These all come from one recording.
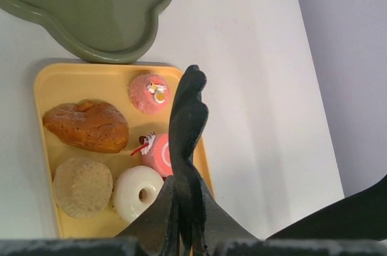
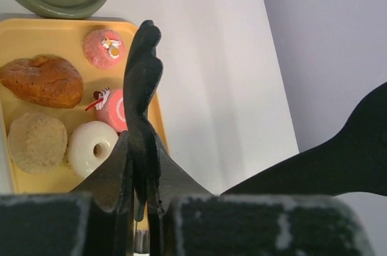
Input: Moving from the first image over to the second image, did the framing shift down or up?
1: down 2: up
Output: 1
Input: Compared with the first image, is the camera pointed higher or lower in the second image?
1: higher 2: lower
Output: 2
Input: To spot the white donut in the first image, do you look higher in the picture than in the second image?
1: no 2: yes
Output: 1
